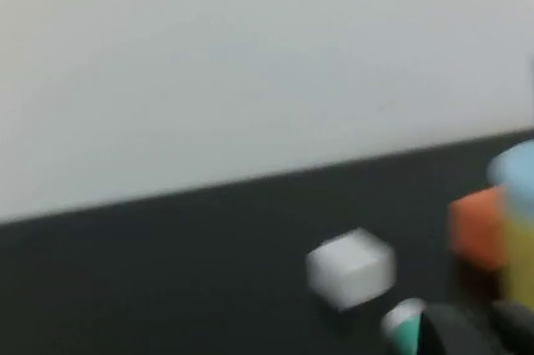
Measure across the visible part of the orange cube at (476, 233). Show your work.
Real size ≈ 5.0 cm
Edges: (474, 193), (478, 266)
Size in pixels = √((478 - 474)² + (266 - 193)²) = 73 px
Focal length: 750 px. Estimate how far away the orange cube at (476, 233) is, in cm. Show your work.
Depth = focal length · real size / size in pixels = 750 · 5.0 / 73 = 51.4 cm
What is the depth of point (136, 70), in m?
0.626
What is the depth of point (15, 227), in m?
0.624
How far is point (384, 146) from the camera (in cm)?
70.7
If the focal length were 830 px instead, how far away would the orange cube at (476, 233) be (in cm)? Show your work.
Depth = focal length · real size / size in pixels = 830 · 5.0 / 73 = 56.8 cm
